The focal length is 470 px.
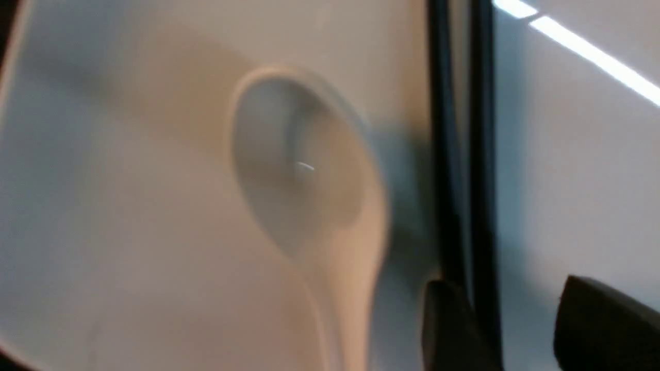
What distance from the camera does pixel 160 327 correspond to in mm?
149

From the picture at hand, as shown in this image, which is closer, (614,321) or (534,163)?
(614,321)

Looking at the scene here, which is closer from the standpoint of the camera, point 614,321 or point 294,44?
point 614,321

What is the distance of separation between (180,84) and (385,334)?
0.099 meters

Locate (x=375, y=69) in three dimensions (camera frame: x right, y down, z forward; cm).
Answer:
(1.0, -3.4, 12.6)

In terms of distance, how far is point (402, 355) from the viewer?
0.156m

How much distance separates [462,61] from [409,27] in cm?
1.7

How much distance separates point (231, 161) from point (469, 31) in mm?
74

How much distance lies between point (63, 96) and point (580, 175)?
5.71 inches

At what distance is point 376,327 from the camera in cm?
15.2

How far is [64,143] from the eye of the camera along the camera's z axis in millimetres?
129

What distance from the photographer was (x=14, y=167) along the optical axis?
0.421 ft

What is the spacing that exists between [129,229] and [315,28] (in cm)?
8.0

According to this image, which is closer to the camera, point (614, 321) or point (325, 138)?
point (614, 321)

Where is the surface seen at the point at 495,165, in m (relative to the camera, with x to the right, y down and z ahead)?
(0.045, -0.008, 0.134)

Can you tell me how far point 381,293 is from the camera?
14.9 centimetres

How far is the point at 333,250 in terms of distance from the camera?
143 millimetres

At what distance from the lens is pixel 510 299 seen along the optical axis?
150mm

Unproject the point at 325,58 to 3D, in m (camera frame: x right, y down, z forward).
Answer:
(-0.004, -0.036, 0.125)

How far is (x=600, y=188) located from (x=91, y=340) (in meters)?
0.161

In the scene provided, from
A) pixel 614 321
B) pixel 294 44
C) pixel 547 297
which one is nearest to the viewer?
pixel 614 321

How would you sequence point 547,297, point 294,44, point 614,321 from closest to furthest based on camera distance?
point 614,321 < point 294,44 < point 547,297

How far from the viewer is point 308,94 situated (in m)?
0.128
